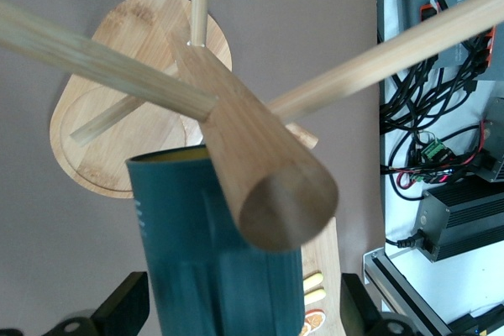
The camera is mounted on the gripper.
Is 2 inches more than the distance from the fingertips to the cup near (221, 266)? No
